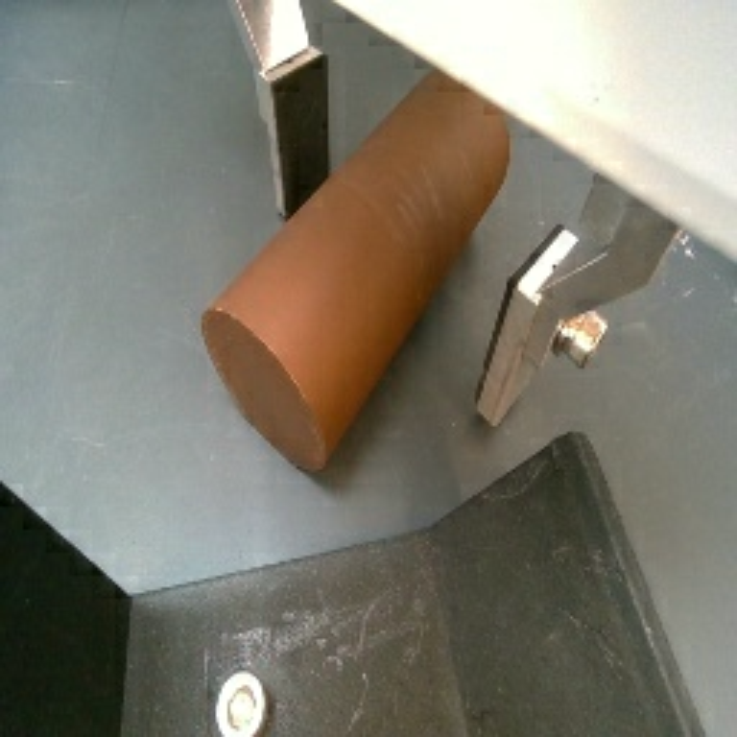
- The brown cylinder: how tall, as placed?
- 4.0 cm
